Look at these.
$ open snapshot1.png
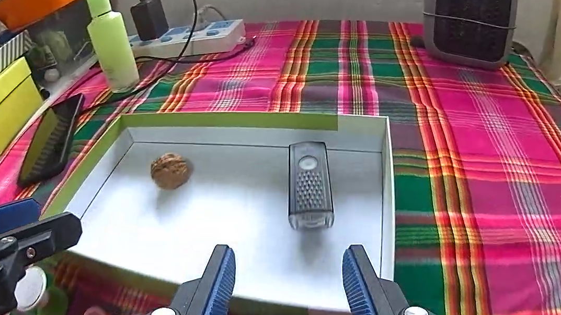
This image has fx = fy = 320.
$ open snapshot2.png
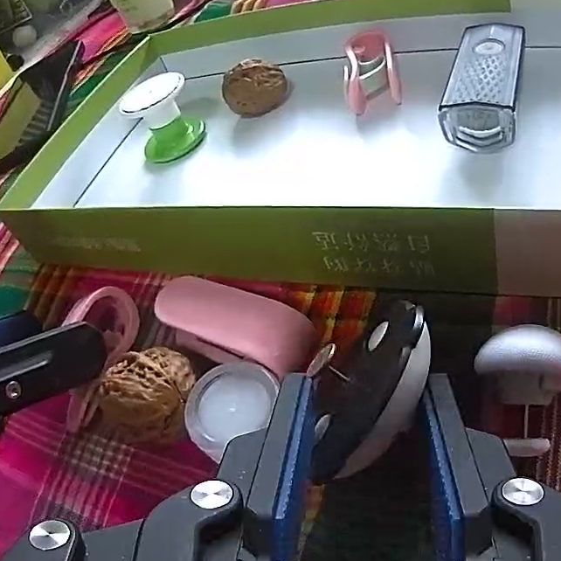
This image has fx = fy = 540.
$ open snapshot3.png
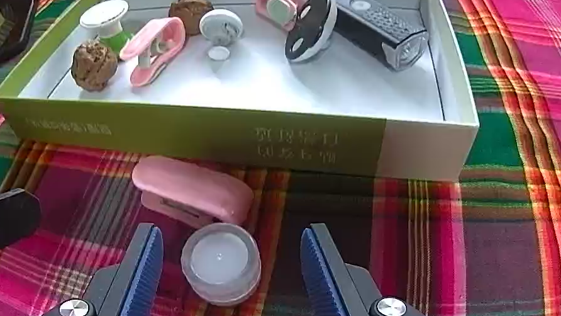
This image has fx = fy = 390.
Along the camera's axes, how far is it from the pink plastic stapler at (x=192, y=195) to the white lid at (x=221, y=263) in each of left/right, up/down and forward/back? 1.1 centimetres to the right, 2.1 centimetres down and 1.6 centimetres back
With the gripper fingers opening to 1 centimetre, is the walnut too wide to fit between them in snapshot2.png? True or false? true
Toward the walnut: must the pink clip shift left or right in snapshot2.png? left
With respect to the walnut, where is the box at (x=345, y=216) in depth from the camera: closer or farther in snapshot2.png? closer
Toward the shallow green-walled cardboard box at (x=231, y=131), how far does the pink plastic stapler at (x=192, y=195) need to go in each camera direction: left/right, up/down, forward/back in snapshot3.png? 1.4 centimetres to the right, 2.4 centimetres up and 1.5 centimetres forward
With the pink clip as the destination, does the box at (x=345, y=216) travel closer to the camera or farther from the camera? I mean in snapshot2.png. farther
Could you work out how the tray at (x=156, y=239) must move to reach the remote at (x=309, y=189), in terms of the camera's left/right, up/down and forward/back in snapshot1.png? 10.7 centimetres to the right, 3.7 centimetres up and 1.3 centimetres back
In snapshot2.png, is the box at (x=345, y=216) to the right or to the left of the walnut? right
